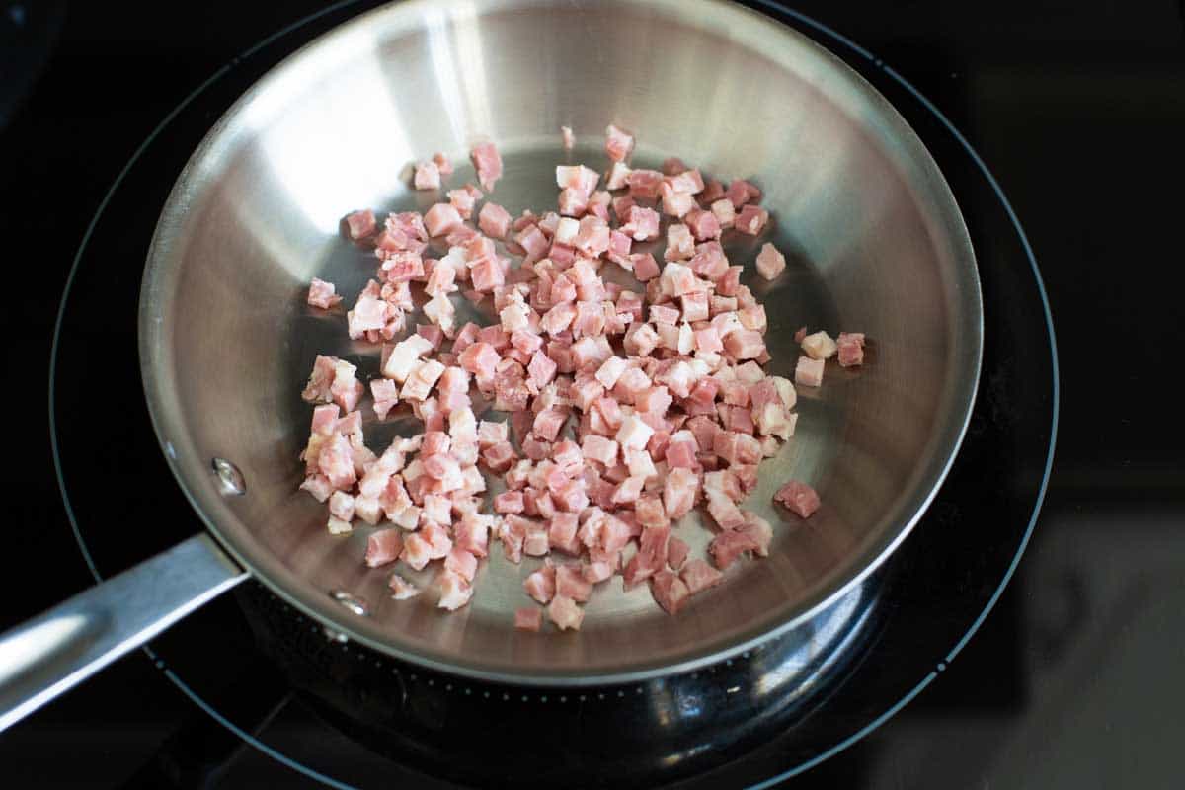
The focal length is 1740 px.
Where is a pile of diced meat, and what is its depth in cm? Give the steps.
Pixel: (562, 386)
Edges: (306, 462), (860, 334)
Size in the image = √((860 - 306)² + (462 - 334)²) = 569 px
Actual size ≈ 17.5 cm
Depth = focal length · actual size / size in the image = 1740 · 17.5 / 569 = 53.5 cm
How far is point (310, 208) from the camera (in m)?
0.57
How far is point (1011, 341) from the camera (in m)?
0.54
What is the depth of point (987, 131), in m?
0.59
